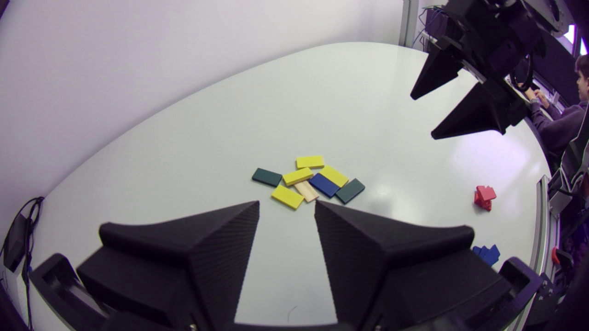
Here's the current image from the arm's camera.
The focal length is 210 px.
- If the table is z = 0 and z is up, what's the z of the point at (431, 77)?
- 15.7 centimetres
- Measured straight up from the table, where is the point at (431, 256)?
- 18.6 centimetres
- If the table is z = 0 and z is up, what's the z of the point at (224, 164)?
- 0.0 centimetres
